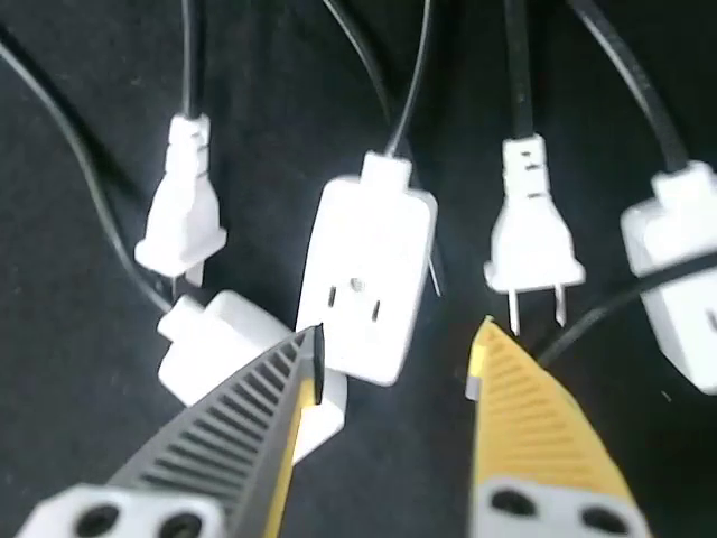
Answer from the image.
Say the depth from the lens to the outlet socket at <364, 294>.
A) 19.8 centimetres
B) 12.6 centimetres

B

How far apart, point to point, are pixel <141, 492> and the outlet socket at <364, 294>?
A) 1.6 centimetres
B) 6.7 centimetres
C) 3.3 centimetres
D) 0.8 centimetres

B

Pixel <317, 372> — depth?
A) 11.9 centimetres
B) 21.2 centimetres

A

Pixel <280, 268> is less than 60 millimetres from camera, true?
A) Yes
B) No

B

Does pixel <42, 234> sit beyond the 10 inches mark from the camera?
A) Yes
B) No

B

